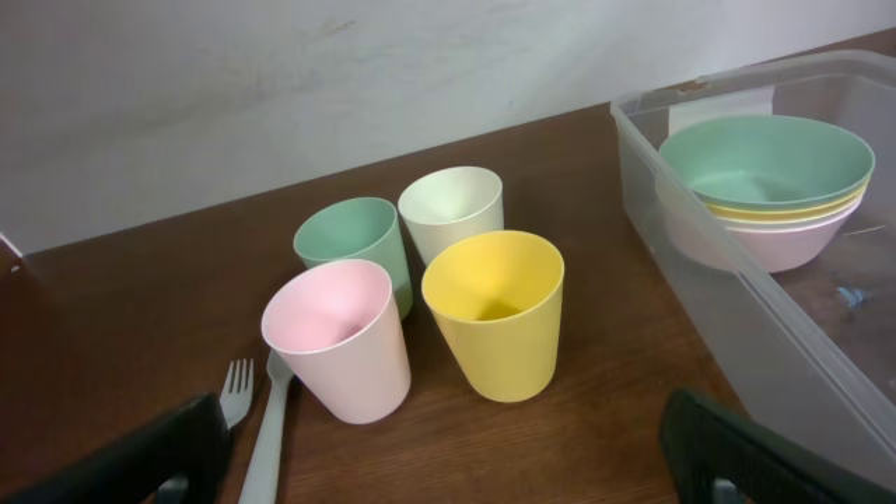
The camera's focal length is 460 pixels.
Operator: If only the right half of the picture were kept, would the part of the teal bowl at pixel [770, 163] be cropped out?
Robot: no
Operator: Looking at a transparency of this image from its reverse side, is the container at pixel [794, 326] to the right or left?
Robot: left
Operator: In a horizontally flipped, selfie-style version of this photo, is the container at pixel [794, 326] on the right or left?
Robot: left
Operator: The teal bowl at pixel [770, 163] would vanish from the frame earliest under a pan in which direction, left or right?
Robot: left
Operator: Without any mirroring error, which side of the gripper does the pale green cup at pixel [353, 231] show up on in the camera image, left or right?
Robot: left
